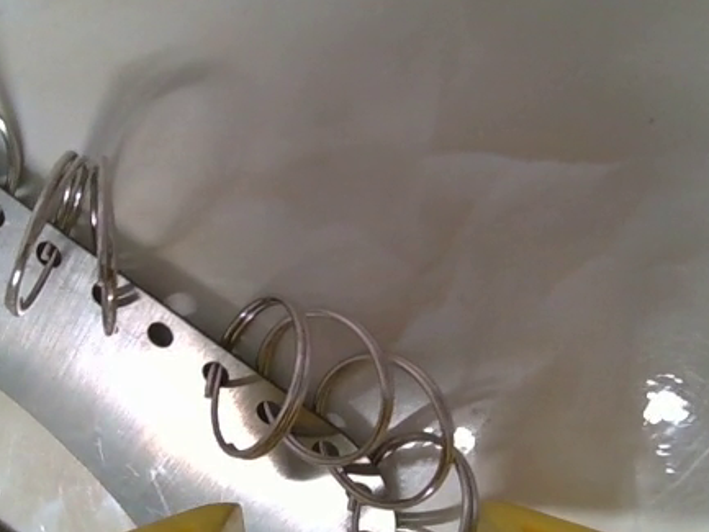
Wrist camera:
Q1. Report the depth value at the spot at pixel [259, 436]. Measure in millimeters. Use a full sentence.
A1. The spot at pixel [259, 436] is at a depth of 102 millimeters.

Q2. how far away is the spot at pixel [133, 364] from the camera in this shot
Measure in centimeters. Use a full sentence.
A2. The spot at pixel [133, 364] lies at roughly 10.3 centimeters from the camera.

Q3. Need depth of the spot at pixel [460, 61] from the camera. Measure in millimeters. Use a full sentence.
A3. The distance between the lens and the spot at pixel [460, 61] is 80 millimeters.

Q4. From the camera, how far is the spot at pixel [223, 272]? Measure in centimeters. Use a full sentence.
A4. In this image, the depth of the spot at pixel [223, 272] is roughly 9.5 centimeters.

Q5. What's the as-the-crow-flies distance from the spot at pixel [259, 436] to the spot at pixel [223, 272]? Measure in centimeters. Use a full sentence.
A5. Measured in 3D, the distance from the spot at pixel [259, 436] to the spot at pixel [223, 272] is 2.8 centimeters.

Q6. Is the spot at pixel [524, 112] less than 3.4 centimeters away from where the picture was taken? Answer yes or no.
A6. no

